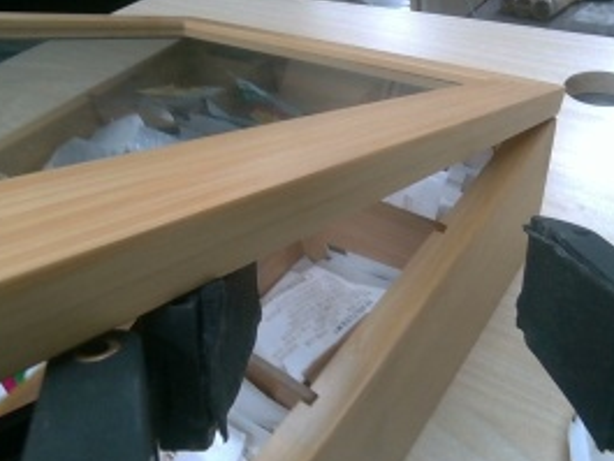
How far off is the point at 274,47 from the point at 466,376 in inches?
7.72

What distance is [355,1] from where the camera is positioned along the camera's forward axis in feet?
6.445

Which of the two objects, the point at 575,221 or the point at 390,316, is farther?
the point at 575,221

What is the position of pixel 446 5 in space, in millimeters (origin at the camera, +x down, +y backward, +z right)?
(-768, -1662, 476)

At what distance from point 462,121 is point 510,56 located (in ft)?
0.977

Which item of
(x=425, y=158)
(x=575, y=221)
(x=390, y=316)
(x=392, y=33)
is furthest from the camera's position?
(x=392, y=33)

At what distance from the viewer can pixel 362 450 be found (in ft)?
0.469

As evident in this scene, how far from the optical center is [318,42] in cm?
26.8

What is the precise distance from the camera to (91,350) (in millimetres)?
63

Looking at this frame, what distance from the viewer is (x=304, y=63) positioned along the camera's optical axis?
0.265 meters

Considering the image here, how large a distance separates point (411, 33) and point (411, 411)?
0.367 m

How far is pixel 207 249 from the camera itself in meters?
0.073

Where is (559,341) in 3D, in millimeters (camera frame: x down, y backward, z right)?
(19, -83, 43)

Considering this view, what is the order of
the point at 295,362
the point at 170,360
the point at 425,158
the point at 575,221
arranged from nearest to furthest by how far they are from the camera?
the point at 170,360 < the point at 425,158 < the point at 295,362 < the point at 575,221

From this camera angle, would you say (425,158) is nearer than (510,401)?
Yes

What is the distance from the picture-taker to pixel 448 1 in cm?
166.9

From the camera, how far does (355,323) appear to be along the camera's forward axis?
0.575ft

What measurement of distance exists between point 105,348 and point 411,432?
14.4 centimetres

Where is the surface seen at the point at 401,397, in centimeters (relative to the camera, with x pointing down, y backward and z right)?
(5.2, -15.5, 3.0)

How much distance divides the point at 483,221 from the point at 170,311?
12.2cm

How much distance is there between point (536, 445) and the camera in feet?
0.590

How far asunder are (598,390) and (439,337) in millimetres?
93

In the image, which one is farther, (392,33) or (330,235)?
(392,33)
